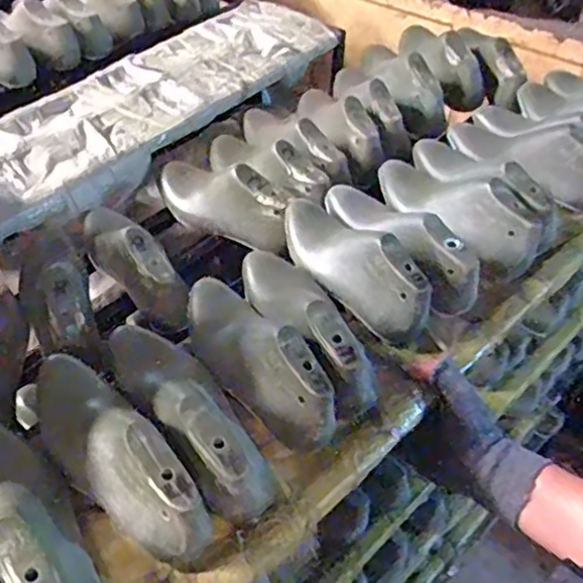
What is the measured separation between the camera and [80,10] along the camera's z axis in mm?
1192

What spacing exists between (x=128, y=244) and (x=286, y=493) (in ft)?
1.155

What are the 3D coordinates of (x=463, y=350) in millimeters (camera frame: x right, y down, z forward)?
(175, 61, 672)

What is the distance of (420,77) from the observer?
105.3 cm

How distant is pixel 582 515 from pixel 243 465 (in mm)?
276

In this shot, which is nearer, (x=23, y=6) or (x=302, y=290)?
(x=302, y=290)

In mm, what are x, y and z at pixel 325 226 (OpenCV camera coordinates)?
(39, -76, 773)

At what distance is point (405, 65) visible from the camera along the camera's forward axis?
3.546ft

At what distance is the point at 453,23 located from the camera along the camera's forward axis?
143.4cm

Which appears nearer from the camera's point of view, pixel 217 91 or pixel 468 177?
pixel 468 177

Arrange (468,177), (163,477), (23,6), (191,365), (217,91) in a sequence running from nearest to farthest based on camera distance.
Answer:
(163,477), (191,365), (468,177), (217,91), (23,6)

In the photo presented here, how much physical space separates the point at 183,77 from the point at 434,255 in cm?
61.7

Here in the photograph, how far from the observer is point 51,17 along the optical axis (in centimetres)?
115.4

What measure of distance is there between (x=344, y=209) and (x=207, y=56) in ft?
1.672

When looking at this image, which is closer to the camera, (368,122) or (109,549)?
(109,549)

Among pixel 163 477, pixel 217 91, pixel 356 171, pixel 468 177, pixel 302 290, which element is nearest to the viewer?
pixel 163 477

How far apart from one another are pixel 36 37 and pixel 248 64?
1.272 feet

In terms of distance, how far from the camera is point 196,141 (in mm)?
1013

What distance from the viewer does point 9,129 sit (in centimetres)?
96.2

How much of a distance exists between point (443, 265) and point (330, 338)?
174 millimetres

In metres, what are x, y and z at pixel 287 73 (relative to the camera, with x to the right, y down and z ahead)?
(-0.007, -0.374, 1.133)

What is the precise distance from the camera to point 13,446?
0.537 metres

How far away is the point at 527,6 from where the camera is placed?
1496mm
